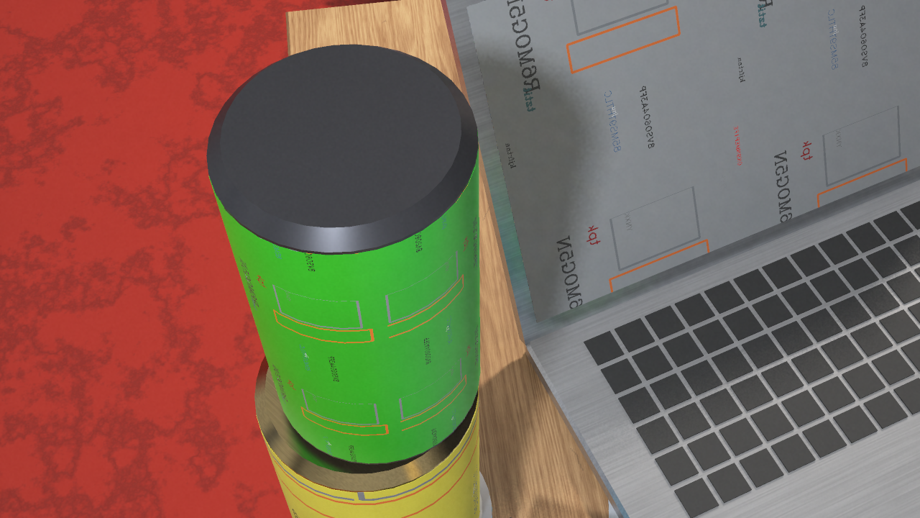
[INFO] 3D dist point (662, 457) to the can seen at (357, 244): 36 centimeters
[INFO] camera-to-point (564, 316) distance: 62 centimeters
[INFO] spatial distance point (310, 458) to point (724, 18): 35 centimeters
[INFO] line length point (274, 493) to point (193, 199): 47 centimeters
